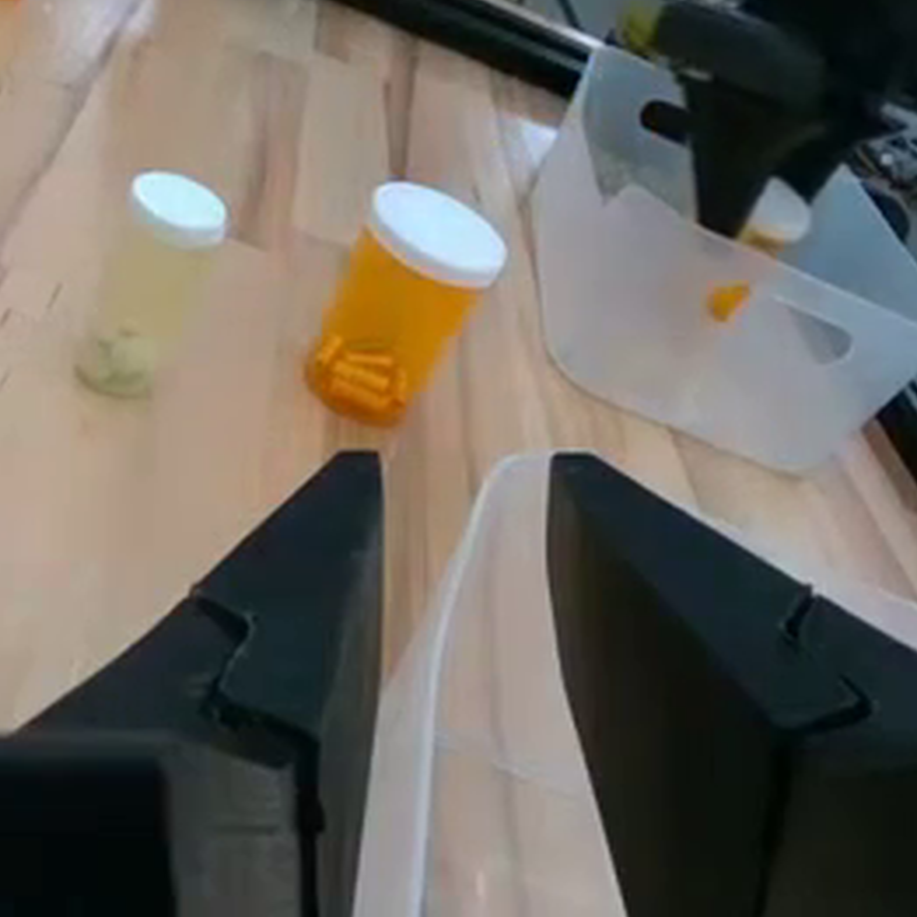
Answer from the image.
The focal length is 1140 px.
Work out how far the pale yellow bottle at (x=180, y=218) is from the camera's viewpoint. 30.1 cm.
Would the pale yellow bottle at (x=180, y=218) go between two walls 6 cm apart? Yes.
